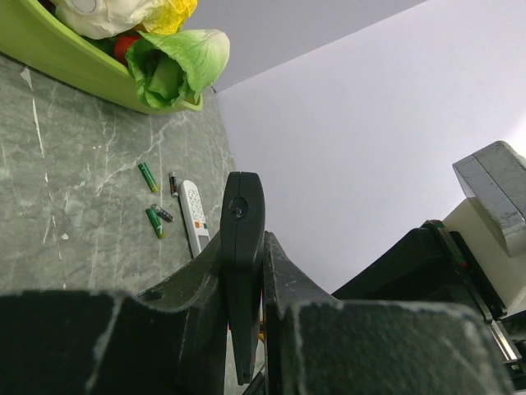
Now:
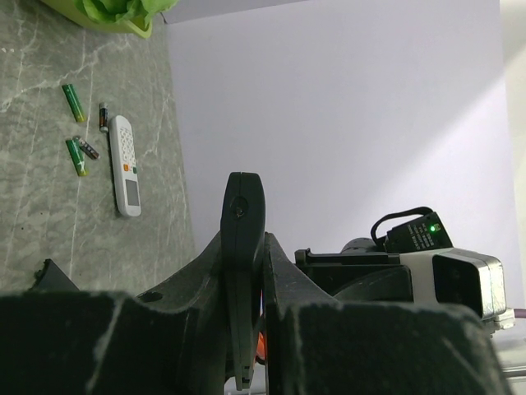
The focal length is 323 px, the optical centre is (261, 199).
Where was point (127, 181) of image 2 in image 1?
[200, 236]
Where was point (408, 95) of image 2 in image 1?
[463, 100]
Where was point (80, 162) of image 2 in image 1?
[159, 226]
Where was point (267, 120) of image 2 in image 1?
[321, 157]
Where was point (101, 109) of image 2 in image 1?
[170, 177]
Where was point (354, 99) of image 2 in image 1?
[405, 117]
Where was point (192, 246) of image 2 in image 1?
hidden
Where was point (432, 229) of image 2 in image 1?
moved
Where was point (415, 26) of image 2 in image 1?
[454, 32]
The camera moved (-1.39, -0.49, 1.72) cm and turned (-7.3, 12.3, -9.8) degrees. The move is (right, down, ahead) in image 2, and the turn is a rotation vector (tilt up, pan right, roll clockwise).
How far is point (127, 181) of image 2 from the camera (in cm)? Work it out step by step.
In image 1: (200, 236)
Lens distortion: small
Without the rotation = (200, 236) rotated by (7.3, -12.3, 9.8) degrees = (122, 178)
Shift in x = 122 - 127 = -5 px, too small to triangulate
Estimated depth: about 44.6 cm
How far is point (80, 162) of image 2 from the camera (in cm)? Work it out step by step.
In image 1: (159, 226)
Lens distortion: small
Without the rotation = (159, 226) rotated by (7.3, -12.3, 9.8) degrees = (76, 160)
Shift in x = 76 - 80 = -4 px, too small to triangulate
Estimated depth: about 36.6 cm
